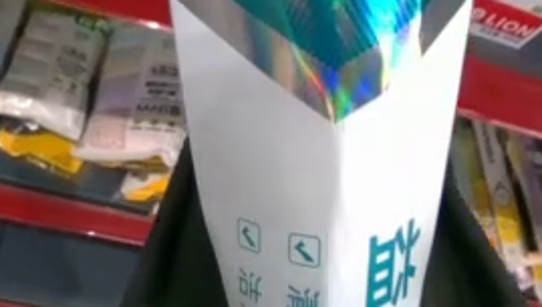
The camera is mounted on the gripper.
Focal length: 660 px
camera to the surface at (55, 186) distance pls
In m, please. roughly 0.724 metres
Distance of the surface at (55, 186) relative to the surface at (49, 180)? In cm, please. roughly 1.0 centimetres
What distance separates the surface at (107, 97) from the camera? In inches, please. roughly 29.1 inches
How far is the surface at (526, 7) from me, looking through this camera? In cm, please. roughly 40.9 centimetres
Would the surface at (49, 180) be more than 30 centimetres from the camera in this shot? yep
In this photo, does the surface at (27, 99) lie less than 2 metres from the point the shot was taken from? yep
